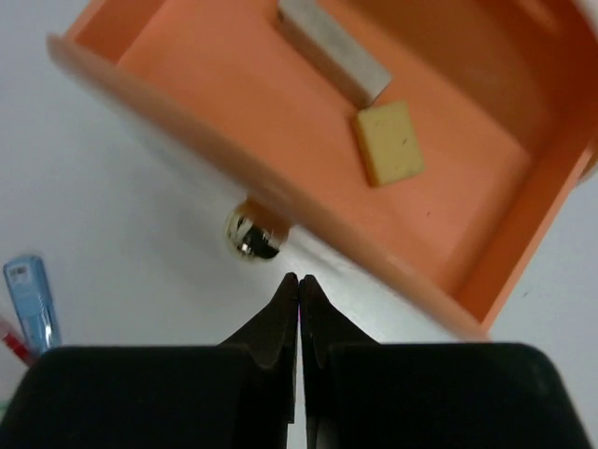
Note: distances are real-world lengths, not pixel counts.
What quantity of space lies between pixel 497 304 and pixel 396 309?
214mm

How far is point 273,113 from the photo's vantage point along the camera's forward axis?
0.157 m

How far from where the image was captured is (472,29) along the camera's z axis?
0.159 meters

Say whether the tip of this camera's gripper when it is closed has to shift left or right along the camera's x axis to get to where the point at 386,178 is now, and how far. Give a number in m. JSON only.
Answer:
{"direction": "right", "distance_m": 0.036}

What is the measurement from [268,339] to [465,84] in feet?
0.487

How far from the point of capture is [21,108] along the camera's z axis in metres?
0.314

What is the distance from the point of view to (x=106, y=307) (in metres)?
0.313

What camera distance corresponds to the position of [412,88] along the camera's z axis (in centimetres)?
16.5

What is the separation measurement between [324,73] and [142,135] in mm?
226

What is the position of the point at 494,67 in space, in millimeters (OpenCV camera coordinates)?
(86, -73, 165)

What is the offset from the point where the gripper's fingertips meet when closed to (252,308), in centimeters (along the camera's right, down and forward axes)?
(-4.4, 4.9, 17.9)

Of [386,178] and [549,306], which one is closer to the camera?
[386,178]

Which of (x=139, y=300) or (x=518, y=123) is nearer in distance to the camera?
(x=518, y=123)

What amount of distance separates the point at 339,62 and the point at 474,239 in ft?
0.317

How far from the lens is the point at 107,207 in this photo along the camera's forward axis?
318 mm

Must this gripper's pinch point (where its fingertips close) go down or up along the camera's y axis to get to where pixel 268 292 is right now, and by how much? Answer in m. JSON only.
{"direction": "down", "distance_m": 0.035}

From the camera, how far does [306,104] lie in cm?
15.9

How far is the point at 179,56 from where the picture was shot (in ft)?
0.498

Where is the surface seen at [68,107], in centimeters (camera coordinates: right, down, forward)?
(-20.8, -10.7, 31.9)

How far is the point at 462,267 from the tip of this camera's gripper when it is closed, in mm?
73

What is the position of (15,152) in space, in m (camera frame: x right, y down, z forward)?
(-0.249, -0.065, 0.312)

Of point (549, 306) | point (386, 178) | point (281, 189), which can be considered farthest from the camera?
point (549, 306)

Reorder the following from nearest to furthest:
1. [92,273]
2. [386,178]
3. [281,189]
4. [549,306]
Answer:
[281,189], [386,178], [92,273], [549,306]

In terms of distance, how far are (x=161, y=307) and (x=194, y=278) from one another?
0.124 feet

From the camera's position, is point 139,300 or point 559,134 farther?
point 139,300

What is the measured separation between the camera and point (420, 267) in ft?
0.526
